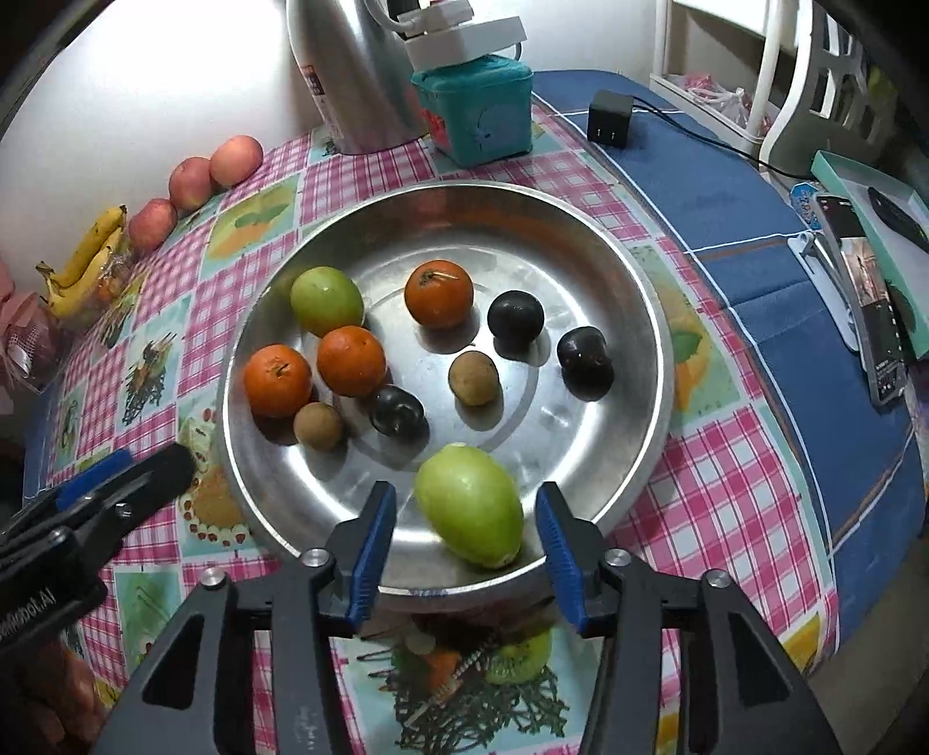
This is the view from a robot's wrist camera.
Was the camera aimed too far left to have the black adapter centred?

Yes.

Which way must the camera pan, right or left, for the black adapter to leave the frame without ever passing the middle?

Left.

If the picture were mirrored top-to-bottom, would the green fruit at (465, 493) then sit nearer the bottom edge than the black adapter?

No.

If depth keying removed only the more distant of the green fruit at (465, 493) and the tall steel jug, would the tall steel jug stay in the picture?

No.

